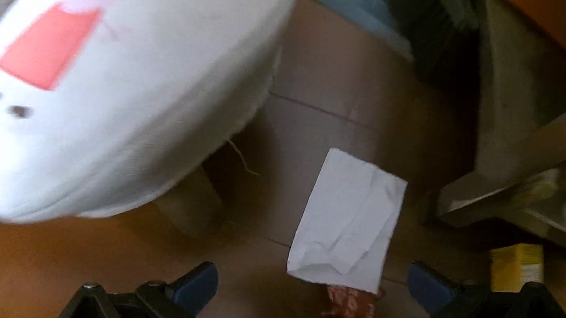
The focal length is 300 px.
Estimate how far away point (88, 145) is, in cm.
9.8
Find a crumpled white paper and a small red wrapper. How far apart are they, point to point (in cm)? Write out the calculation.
Crumpled white paper: at (348, 223), depth ~ 28.4 cm
Small red wrapper: at (352, 308), depth ~ 24.7 cm
Offset across the image ~ 7.3 cm
Depth offset = 28.4 - 24.7 = 3.7 cm
Distance = sqrt(offset across the image**2 + depth offset**2) = sqrt(7.3**2 + 3.7**2) = 8.2 cm
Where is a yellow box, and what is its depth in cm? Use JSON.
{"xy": [514, 266], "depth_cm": 23.8}
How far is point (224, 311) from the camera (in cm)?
24.7
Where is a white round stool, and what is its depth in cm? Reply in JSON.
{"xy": [131, 61], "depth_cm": 10.9}
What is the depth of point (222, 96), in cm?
11.8
